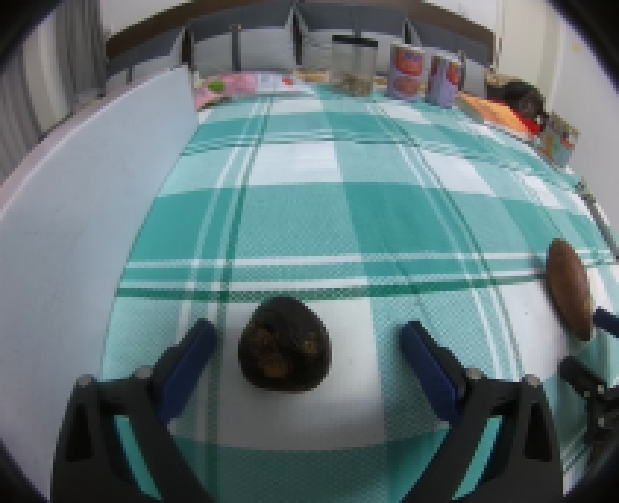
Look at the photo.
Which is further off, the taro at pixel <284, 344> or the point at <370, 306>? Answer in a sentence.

I'd go with the point at <370, 306>.

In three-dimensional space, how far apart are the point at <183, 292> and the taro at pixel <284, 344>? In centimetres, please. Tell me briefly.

Best guess: 7.7 cm.

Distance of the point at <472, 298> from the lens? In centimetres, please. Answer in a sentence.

It's 12.0 cm away.

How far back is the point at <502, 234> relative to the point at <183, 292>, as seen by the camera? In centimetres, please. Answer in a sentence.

I'd say 2.6 cm.

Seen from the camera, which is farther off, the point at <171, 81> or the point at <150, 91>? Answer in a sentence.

The point at <171, 81> lies farther out.

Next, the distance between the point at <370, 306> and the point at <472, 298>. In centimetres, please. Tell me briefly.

Roughly 6.9 cm in a straight line.

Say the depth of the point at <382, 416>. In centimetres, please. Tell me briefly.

Looks like 8.7 cm.

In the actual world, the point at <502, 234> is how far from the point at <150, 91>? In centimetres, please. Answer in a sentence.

It comes to 33.6 cm.

